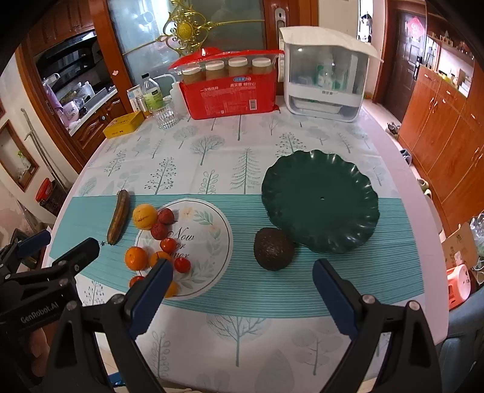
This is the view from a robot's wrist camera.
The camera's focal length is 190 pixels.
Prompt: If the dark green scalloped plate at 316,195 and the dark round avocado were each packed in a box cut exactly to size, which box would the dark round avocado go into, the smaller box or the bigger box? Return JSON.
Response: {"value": "the smaller box"}

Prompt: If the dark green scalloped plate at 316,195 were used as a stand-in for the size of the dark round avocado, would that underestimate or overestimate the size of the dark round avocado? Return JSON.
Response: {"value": "overestimate"}

